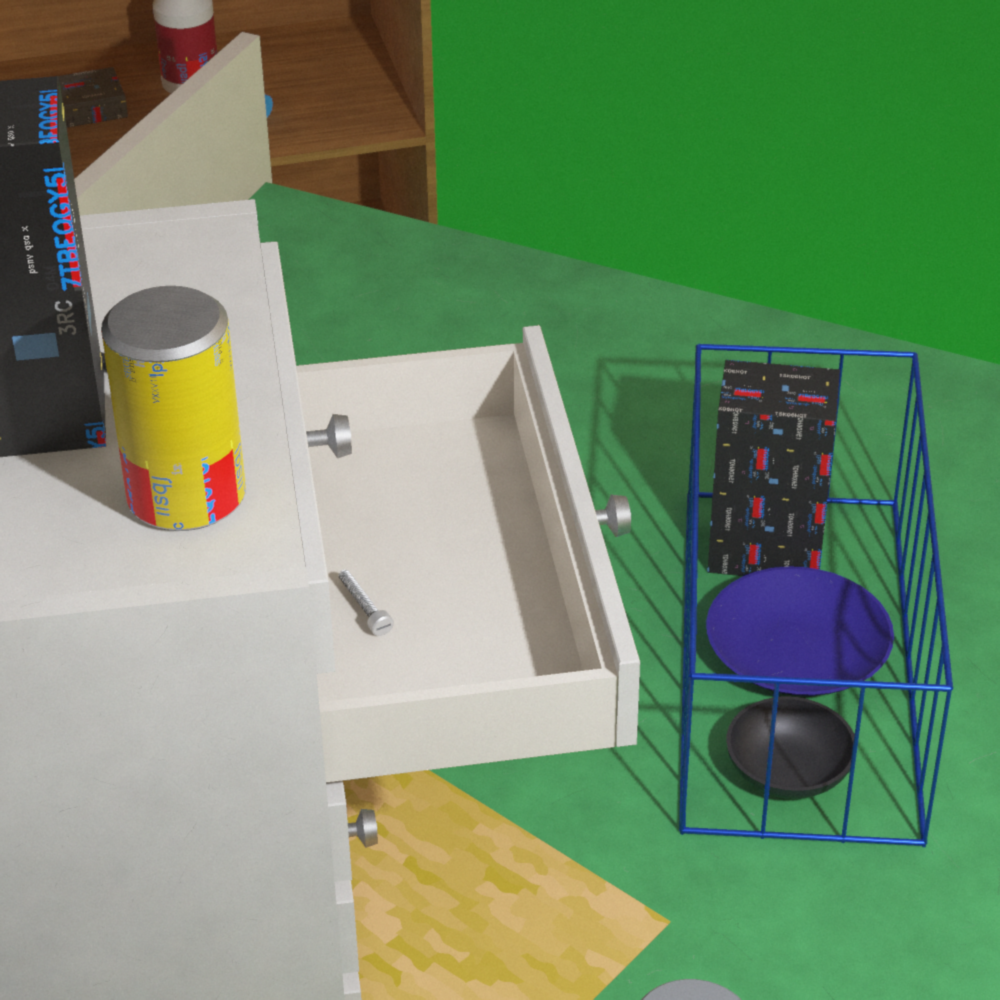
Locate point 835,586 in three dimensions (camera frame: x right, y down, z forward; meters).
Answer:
(0.274, 0.071, 1.846)

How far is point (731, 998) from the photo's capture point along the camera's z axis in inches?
54.39

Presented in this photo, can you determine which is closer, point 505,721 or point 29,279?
point 29,279

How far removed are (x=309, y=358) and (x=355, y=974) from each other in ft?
2.635

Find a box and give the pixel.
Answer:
[771, 466]

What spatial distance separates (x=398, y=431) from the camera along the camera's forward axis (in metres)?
1.581

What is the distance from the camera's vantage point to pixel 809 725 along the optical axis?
1.737 meters

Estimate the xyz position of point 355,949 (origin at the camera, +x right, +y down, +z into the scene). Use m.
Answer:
(-0.091, 0.284, 1.428)

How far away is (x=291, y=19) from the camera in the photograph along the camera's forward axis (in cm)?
275.9

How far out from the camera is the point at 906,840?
1.656 m

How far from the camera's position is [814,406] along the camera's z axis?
1784mm

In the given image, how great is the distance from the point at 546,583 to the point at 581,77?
2409mm

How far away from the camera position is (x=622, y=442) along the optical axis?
2.028 metres

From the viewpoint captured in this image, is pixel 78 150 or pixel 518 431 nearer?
pixel 518 431

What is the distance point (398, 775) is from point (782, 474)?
0.392 m

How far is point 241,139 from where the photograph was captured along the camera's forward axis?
229.9cm

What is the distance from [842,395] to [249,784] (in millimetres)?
952

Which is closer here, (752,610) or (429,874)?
(429,874)
